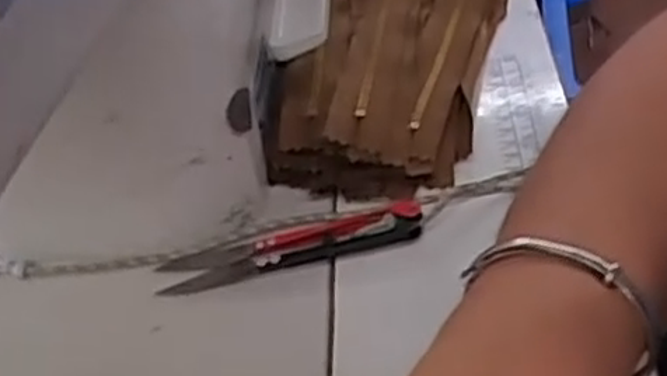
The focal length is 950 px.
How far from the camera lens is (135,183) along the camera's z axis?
37.6 cm

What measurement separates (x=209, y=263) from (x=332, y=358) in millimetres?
74

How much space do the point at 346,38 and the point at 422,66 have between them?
0.139 feet

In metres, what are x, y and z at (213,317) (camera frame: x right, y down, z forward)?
(-0.045, 0.049, 0.364)

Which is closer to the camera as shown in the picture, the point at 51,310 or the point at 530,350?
the point at 530,350

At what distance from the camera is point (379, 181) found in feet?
1.331

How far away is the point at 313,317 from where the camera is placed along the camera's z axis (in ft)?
1.168

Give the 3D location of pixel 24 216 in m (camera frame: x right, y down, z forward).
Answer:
(-0.121, 0.011, 0.383)

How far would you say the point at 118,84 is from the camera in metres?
0.347

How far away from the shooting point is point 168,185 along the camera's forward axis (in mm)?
379

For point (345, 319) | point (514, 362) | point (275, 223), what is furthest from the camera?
point (275, 223)

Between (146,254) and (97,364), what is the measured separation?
54mm

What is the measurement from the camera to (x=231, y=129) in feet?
1.229

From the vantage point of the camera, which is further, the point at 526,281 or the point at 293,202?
the point at 293,202

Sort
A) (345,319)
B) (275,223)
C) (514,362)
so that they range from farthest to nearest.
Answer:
(275,223) > (345,319) > (514,362)

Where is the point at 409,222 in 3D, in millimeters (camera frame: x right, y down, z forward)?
(31, 14, 381)

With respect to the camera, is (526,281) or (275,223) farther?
(275,223)

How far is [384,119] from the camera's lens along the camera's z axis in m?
0.418

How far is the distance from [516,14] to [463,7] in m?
0.030

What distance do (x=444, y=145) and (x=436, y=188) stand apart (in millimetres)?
23

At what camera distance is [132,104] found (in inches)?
13.93

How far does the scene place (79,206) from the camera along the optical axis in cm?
38.1

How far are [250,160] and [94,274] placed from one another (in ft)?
0.255
